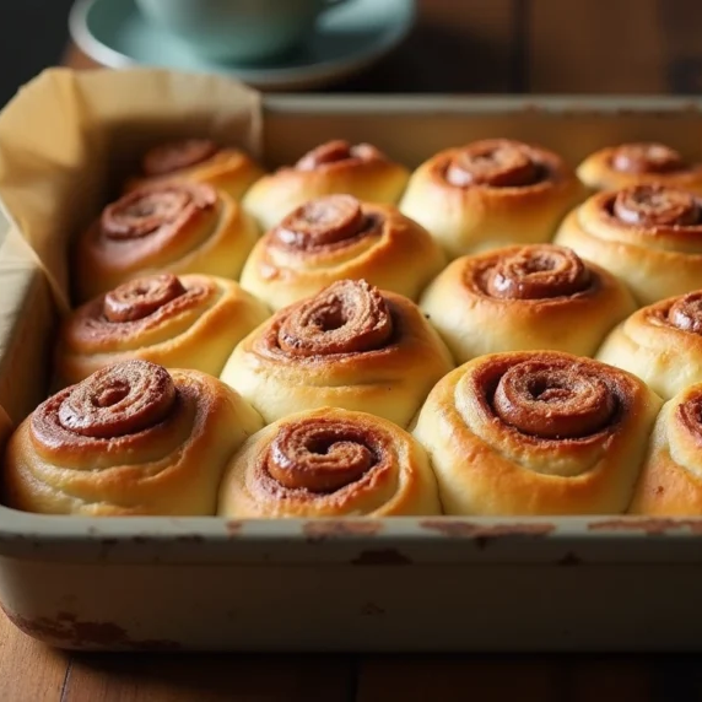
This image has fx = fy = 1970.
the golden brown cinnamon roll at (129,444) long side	7.9 cm
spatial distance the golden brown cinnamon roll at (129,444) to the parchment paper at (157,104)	22.4 cm
